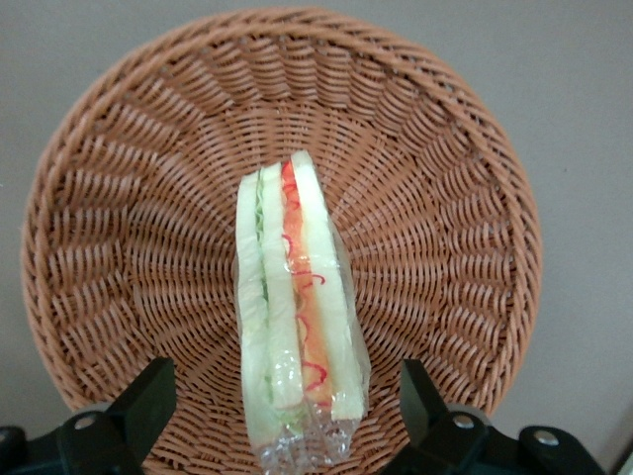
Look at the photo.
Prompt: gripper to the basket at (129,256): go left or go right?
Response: left

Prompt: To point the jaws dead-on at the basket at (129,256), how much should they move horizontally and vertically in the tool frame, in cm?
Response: left: 11.5 and up: 2.7

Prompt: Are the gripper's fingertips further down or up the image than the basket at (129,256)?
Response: down

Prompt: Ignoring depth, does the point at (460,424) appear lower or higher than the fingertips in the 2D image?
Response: lower

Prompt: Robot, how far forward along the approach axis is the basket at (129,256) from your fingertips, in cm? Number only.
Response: 10.0

